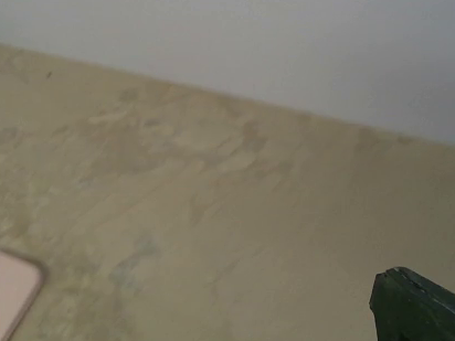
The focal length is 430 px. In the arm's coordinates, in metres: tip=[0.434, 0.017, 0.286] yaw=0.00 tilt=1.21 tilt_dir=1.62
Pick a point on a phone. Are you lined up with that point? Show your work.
Phone: at (12, 280)
Spot straight below the gripper: below the picture
Offset right in the picture ≈ -0.186 m
Offset up in the picture ≈ 0.134 m
Picture right, in the arm's axes = (cos(yaw), sin(yaw)) = (cos(0.00), sin(0.00)) = (1.000, 0.000)
Picture up, in the arm's axes = (-sin(yaw), cos(yaw)) = (0.000, 1.000)
Move = offset right × picture right + offset up × picture up = -0.186 × (1.000, 0.000) + 0.134 × (0.000, 1.000) = (-0.186, 0.134) m
Target = tip + move = (0.434, 0.017) + (-0.186, 0.134) = (0.248, 0.151) m
Length of the move = √((-0.186)² + 0.134²) = 0.229 m
Lined up (within 0.02 m)? 0.229 ≥ 0.02, so no
